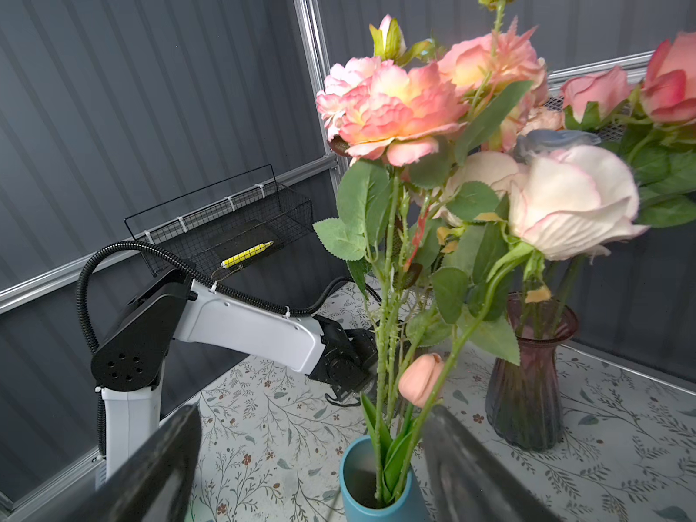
Looking at this photo, is pixel <320, 347> or pixel <225, 344> farther from where the picture was taken? Tell me briefly.
The farther one is pixel <320, 347>.
Tell me the distance between pixel <263, 235> and pixel <352, 229>. Tell me briefly.
The distance is about 0.551m.
the depth at pixel <263, 235>? Tell me briefly.
About 0.711m from the camera.
Along the camera's optical axis, how much farther is pixel <627, 392> than pixel <637, 110>? Tell me briefly.
Around 0.279m deeper.
What's the distance to pixel <352, 229> from the camera position? Tell me briefly.
Pixel <352, 229> sits about 0.206m away.
For this image, determine the depth of pixel <299, 465>. Tell me briefly.
Around 0.526m.
Taking depth into account, what's the distance between pixel <320, 347> and pixel <299, 465>? Tell me briefly.
About 0.293m apart.
